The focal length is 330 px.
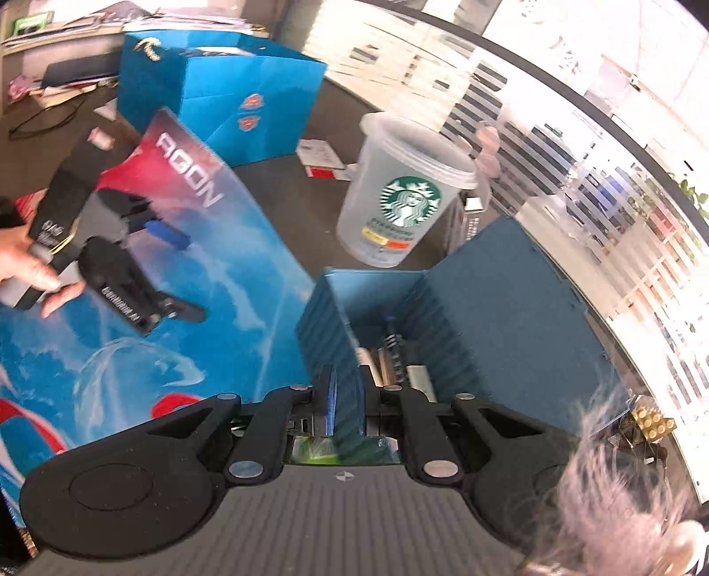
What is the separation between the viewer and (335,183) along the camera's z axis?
0.586 meters

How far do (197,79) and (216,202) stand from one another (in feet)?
0.570

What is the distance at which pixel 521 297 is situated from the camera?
25.7 cm

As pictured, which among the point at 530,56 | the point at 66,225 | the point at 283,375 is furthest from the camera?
the point at 530,56

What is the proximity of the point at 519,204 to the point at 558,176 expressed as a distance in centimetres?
7.9

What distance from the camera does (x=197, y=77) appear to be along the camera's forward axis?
0.322 meters

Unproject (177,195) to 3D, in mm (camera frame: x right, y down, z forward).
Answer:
(-231, -139, 409)

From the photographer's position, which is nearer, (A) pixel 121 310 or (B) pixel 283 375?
(A) pixel 121 310

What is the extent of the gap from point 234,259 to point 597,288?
503mm

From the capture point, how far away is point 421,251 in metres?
0.533

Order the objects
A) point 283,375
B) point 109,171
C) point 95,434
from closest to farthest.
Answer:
point 95,434, point 283,375, point 109,171

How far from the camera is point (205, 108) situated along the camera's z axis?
376mm

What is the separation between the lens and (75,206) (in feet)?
0.577

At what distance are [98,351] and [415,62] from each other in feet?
2.128

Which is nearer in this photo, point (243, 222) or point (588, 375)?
point (588, 375)

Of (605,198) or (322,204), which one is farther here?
(322,204)

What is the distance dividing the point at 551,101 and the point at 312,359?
0.478m

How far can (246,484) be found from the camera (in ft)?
0.169

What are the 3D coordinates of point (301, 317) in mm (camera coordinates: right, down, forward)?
(-40, 23, 328)

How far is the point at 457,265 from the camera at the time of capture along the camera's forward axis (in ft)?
1.002

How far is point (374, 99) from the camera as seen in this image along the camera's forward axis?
1.919ft

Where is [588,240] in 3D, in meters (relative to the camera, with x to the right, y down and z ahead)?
(0.353, -0.077, 0.374)

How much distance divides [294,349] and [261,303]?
6.4 cm
